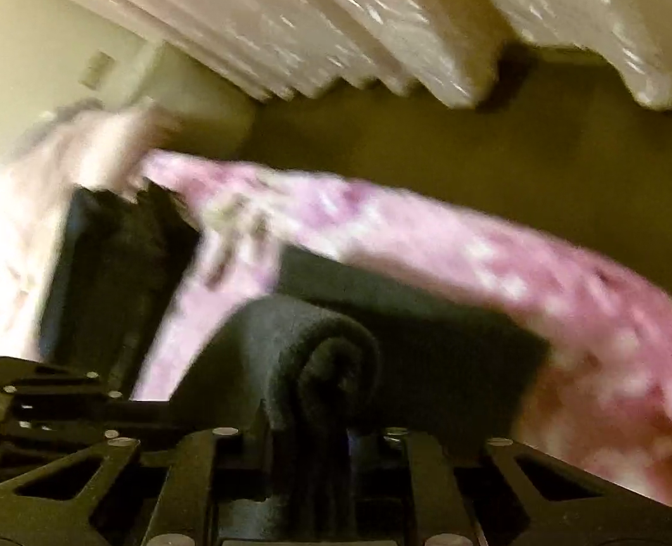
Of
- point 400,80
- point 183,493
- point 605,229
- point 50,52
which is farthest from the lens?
point 50,52

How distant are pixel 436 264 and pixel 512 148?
815 mm

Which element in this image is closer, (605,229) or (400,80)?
(605,229)

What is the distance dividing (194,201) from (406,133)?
77.2cm

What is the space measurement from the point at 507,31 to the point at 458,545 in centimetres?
106.3

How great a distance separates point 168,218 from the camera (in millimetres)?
560

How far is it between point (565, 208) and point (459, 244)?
69.7cm

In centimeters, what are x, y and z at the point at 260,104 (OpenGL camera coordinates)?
(-30.2, 70.3, -187.8)

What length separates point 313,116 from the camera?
61.88 inches

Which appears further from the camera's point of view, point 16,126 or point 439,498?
point 16,126

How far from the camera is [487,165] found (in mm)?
1013

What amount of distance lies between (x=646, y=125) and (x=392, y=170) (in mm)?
652

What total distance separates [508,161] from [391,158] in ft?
1.15

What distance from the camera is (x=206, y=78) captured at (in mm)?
1702

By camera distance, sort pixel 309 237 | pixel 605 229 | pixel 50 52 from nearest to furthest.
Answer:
pixel 309 237
pixel 605 229
pixel 50 52

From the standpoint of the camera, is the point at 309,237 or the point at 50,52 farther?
the point at 50,52

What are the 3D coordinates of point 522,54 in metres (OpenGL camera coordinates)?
(0.441, 0.513, -0.973)

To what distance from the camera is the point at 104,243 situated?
19.63 inches

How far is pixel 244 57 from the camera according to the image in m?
1.52

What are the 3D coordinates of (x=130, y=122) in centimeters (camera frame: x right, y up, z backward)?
(-45.8, 34.7, -97.1)

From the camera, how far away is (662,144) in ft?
2.41

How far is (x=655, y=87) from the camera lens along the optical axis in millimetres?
688

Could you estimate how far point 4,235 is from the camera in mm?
1141
